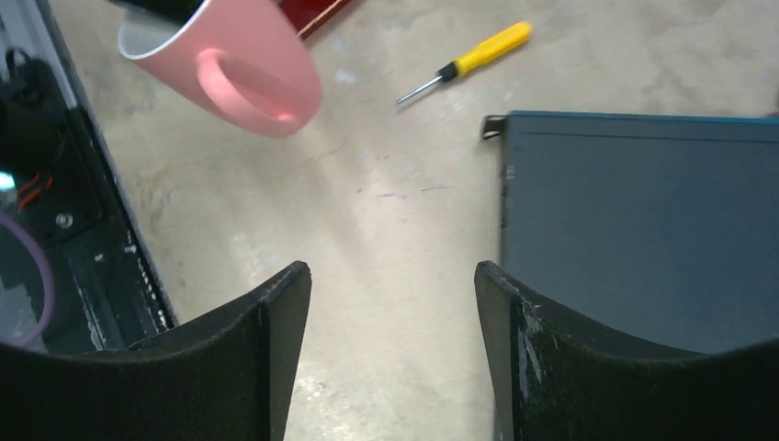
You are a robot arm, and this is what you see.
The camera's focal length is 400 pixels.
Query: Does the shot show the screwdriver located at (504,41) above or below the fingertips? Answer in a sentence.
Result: In the shot, the screwdriver located at (504,41) is above the fingertips.
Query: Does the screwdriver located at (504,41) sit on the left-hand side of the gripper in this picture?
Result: No.
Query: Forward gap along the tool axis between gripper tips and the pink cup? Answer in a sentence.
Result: Counting only the direction the gripper points, the pink cup is ahead of the jaw tips by 4.8 inches.
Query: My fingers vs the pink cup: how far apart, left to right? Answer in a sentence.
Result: The TCP must translate sideways to align with the pink cup, by 3.4 inches to the left.
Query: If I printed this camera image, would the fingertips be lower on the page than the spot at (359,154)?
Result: Yes.
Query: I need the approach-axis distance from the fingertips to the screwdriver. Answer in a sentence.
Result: Along the tool axis, the screwdriver sits beyond the tool tip by 11.4 inches.
